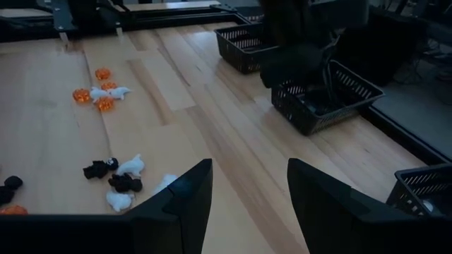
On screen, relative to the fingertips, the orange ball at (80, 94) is higher.
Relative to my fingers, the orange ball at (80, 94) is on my left.
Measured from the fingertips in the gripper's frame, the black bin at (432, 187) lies 23.8 cm to the right, 11.0 cm down and 14.0 cm forward.
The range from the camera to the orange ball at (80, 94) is 34.1 cm.
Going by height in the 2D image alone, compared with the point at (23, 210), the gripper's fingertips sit higher.
